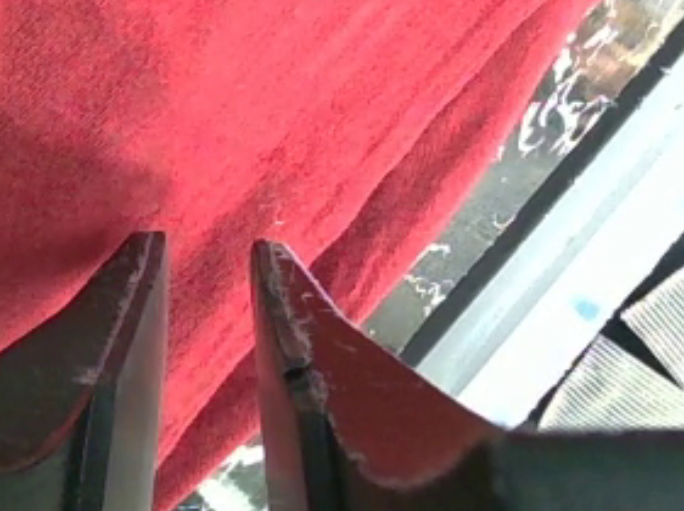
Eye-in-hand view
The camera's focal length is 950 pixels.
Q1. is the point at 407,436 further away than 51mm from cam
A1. Yes.

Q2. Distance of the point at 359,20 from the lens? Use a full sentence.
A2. From the lens, the point at 359,20 is about 162mm away.

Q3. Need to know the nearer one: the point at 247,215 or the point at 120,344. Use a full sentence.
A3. The nearer to the camera, of the point at 247,215 and the point at 120,344, is the point at 120,344.

